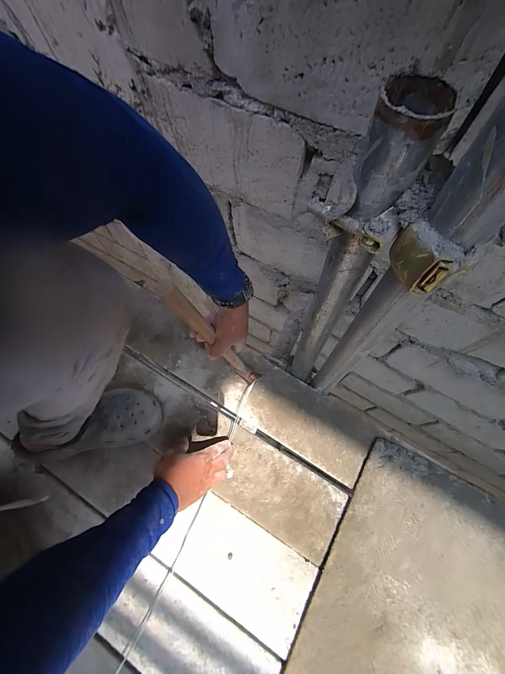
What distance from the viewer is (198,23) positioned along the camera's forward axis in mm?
449

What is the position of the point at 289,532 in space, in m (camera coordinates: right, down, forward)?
(0.078, 0.415, 0.569)

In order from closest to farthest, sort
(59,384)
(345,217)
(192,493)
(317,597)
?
(345,217) → (59,384) → (192,493) → (317,597)

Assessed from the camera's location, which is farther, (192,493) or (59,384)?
(192,493)

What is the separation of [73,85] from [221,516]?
2.264ft

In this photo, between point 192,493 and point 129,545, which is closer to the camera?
point 129,545

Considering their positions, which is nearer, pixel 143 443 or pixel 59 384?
pixel 59 384

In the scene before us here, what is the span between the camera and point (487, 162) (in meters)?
0.156

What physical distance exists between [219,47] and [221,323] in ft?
1.487

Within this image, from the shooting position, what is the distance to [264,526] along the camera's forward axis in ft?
1.891

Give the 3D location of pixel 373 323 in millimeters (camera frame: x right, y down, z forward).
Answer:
(147, -15, 330)

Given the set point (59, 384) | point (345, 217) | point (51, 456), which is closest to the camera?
point (345, 217)

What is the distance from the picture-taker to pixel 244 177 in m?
0.643

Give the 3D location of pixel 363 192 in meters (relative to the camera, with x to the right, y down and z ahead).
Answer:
(0.088, -0.114, 0.220)

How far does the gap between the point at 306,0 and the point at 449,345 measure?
74.6 cm

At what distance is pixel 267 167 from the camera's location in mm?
591

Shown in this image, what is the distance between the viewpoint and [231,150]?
60.4 centimetres

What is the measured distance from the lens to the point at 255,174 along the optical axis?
2.037ft

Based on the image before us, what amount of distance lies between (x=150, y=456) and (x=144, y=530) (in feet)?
1.020

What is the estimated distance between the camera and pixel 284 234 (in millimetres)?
726

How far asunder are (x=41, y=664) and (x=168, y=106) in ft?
2.822

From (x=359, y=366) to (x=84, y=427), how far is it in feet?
3.200

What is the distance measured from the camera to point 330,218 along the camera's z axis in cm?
23.0
